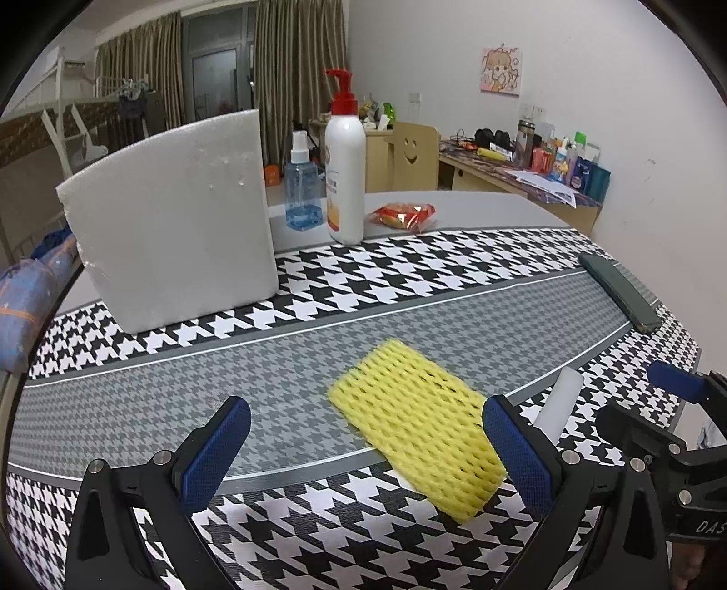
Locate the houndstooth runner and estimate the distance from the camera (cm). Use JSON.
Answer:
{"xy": [318, 282], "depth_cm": 26.2}

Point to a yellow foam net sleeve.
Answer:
[414, 427]

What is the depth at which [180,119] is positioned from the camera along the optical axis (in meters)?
2.203

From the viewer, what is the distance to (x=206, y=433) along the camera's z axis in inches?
3.03

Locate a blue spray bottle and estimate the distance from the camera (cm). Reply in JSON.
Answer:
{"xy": [302, 191], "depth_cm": 31.5}

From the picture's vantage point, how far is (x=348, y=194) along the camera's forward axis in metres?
0.272

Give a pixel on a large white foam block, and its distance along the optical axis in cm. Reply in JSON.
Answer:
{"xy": [173, 218], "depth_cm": 15.7}

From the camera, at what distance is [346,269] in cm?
27.9

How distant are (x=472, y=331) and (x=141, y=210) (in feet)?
0.901

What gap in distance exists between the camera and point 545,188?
26.24 inches

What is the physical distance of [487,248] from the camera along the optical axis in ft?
1.074

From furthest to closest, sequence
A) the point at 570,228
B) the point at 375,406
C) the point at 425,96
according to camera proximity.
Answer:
the point at 425,96, the point at 570,228, the point at 375,406

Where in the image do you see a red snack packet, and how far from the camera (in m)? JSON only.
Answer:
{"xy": [402, 216], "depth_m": 0.340}

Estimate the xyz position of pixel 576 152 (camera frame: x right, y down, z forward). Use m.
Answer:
(0.873, -0.678, 0.758)

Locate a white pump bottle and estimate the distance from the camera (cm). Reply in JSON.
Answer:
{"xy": [346, 173], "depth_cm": 25.7}

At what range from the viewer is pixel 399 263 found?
0.949 feet

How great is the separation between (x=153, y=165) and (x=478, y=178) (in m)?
0.905

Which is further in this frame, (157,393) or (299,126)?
(299,126)

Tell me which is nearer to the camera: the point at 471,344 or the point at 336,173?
the point at 471,344

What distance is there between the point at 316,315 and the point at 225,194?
12.1cm

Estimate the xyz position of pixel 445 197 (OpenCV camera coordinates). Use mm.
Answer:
(145, -217, 466)

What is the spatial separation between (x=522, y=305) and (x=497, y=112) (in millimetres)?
1513

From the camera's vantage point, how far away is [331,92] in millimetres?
2713
